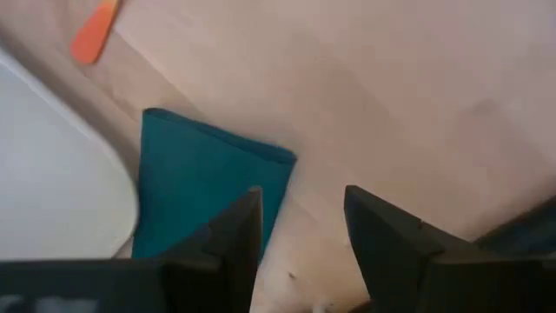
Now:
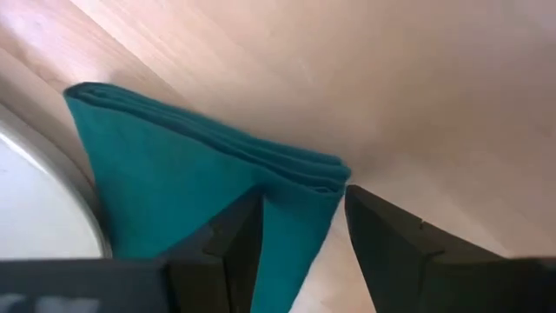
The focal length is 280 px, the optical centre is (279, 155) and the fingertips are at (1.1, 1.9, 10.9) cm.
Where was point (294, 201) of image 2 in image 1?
[267, 174]
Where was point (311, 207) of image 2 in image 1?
[274, 174]
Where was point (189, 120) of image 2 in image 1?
[209, 128]
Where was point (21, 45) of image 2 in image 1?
[111, 87]
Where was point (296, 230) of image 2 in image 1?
[267, 193]
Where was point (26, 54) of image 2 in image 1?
[113, 92]
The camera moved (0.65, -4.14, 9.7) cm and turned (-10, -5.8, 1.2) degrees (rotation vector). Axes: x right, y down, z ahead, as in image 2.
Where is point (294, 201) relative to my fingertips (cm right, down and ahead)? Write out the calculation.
Match in image 1: (267, 174)
Lens distortion: small
With the camera's turn undone = (267, 174) rotated by (10, 5.8, -1.2) degrees = (295, 125)
Disparity in y = 125 - 201 = -76 px
Pixels from centre = 125 - 155 = -30 px
Depth = (focal length · move down - pixels from centre · move ahead) / disparity = (280 · (-4.14) - (-30) · 9.7) / (-76) = (-1159.2 - (-291)) / (-76) = -868.2 / (-76) = 11.4 cm
Right of the camera = (x - centre x) · depth / focal length = (294 - 279) · 11.4 / 280 = 0.6 cm
Down from the camera = (y - centre y) · depth / focal length = (201 - 155) · 11.4 / 280 = 1.9 cm
Offset = (right, down, depth) - fingertips = (0.6, 1.9, 11.4) - (1.1, 1.9, 10.9) = (-0.5, 0.0, 0.5) cm
Between the fingers? yes
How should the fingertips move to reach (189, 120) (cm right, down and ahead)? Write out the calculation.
Match in image 1: (209, 128)
Lens distortion: small
With the camera's turn undone = (209, 128) rotated by (10, 5.8, -1.2) degrees = (236, 80)
Disparity in x = 236 - 189 = 47 px
Pixels from centre = 236 - 279 = -43 px
Depth = (focal length · move right - pixels from centre · move ahead) / disparity = (280 · 0.65 - (-43) · 9.7) / 47 = (182 - (-417.1)) / 47 = 599.1 / 47 = 12.7 cm
Right of the camera = (x - centre x) · depth / focal length = (189 - 279) · 12.7 / 280 = -4.1 cm
Down from the camera = (y - centre y) · depth / focal length = (120 - 155) · 12.7 / 280 = -1.6 cm
Offset = (right, down, depth) - fingertips = (-4.1, -1.6, 12.7) - (1.1, 1.9, 10.9) = (-5.2, -3.5, 1.8) cm
Between the fingers? no
